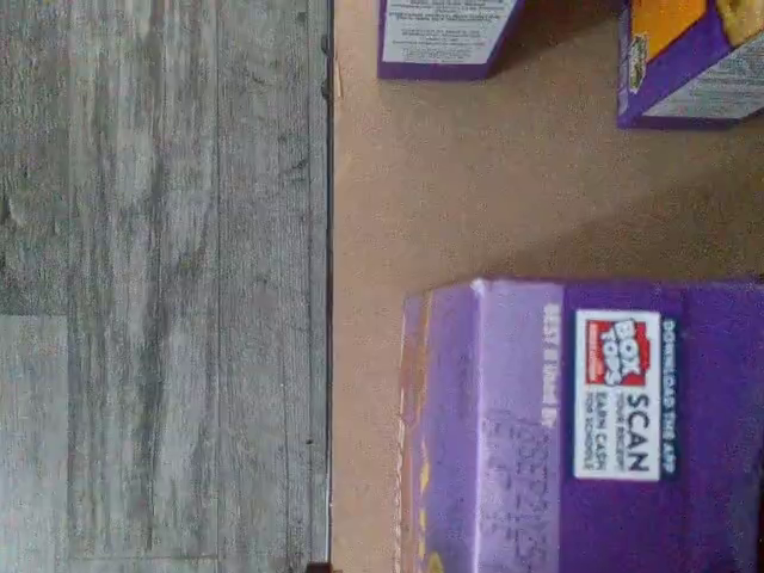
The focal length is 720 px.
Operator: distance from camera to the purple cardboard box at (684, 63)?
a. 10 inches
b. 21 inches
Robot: a. 10 inches
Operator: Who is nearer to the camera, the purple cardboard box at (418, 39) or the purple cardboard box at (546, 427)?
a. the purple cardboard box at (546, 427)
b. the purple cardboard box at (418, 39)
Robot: a. the purple cardboard box at (546, 427)
